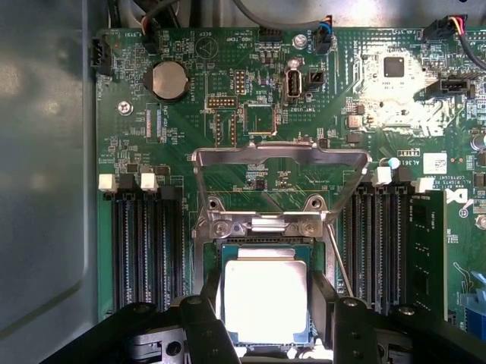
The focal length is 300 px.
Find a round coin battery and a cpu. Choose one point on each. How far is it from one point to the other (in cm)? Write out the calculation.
Round coin battery: pixel (168, 79), depth ~ 15.8 cm
Cpu: pixel (265, 300), depth ~ 15.3 cm
Gap in the image plane ~ 12.6 cm
Depth gap = 15.8 - 15.3 = 0.5 cm
Distance = sqrt(gap in the image plane**2 + depth gap**2) = sqrt(12.6**2 + 0.5**2) = 12.6 cm
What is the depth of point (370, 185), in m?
0.15
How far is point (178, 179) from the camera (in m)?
0.16
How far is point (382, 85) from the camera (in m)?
0.16
